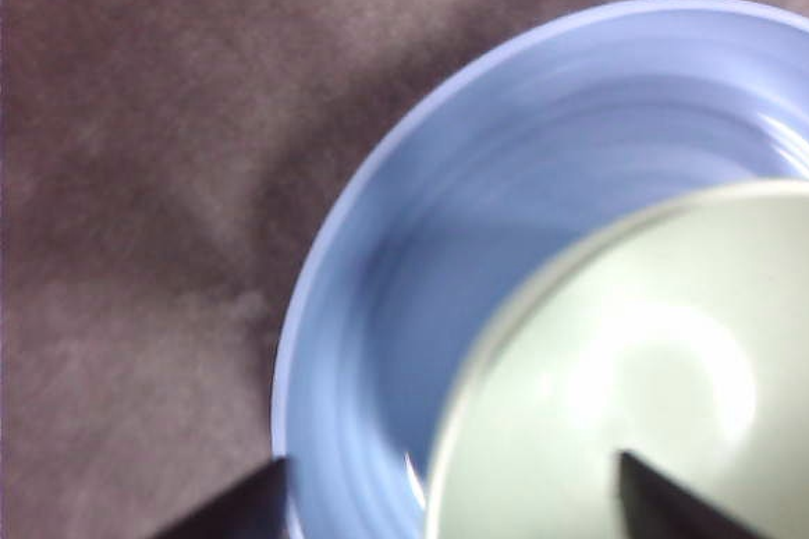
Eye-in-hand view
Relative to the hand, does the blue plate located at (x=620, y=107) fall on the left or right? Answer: right
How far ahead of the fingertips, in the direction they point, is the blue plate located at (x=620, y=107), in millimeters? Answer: 66 mm
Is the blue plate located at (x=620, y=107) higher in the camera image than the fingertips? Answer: yes
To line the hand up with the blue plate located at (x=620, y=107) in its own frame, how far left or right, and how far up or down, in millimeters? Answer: 41 mm right / 65 mm up
